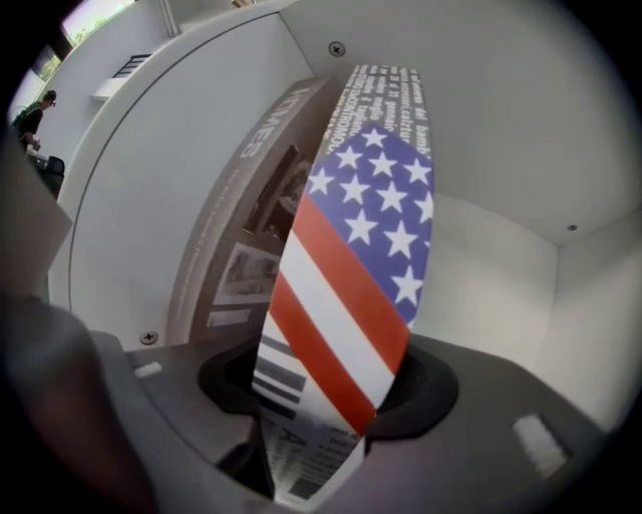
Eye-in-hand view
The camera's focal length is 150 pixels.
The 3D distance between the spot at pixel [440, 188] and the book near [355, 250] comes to 222 mm.
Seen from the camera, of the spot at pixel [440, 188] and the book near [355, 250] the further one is the spot at pixel [440, 188].
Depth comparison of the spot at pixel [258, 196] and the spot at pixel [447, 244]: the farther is the spot at pixel [447, 244].
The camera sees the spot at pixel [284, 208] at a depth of 100 mm.
